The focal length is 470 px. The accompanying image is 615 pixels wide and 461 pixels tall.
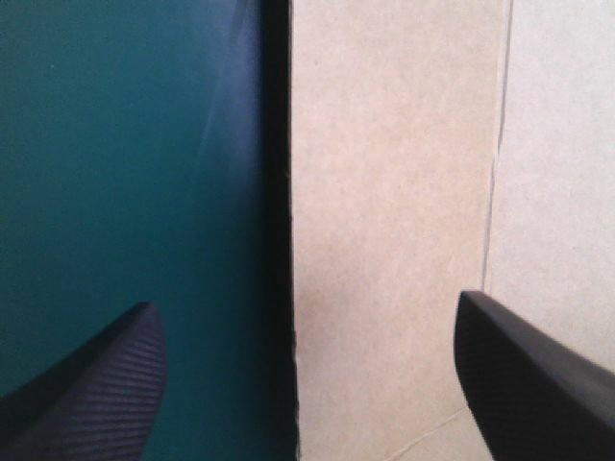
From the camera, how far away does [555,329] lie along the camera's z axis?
21.4 cm

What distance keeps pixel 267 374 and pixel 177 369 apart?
0.117 feet

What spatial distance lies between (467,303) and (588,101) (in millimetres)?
131

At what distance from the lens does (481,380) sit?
0.104 meters

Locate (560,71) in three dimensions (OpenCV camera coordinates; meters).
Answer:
(0.101, -0.053, 0.189)

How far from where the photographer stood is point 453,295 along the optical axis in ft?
0.658

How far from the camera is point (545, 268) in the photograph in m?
0.207

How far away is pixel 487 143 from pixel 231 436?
156mm

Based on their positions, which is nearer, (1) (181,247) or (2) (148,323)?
(2) (148,323)

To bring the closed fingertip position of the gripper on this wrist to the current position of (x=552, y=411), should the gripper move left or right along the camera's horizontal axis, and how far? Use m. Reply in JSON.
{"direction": "right", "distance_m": 0.038}

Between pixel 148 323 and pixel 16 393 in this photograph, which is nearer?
pixel 16 393

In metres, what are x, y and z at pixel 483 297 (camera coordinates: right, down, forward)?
(0.043, 0.021, 0.113)

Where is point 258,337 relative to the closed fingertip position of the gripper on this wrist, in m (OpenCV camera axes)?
(-0.019, 0.020, 0.068)

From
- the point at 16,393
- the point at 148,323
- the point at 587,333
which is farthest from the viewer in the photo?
the point at 587,333

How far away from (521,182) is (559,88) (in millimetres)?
40

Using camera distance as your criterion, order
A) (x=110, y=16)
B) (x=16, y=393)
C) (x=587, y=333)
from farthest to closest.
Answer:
(x=587, y=333)
(x=110, y=16)
(x=16, y=393)

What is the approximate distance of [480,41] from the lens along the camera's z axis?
18.0cm

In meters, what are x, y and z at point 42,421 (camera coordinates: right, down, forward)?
(-0.038, 0.031, 0.069)

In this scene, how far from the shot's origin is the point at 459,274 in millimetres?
199

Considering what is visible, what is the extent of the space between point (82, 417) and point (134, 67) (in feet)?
0.373

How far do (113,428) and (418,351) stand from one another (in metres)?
0.139

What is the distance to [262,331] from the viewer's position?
188 millimetres

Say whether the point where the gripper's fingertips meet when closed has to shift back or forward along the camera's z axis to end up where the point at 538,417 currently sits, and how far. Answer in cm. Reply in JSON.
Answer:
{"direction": "back", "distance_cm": 3.8}

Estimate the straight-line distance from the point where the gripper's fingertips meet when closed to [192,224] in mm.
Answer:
71

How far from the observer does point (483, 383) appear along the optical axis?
10.3 centimetres

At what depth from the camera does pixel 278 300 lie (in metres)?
0.187

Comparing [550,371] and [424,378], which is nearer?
[550,371]
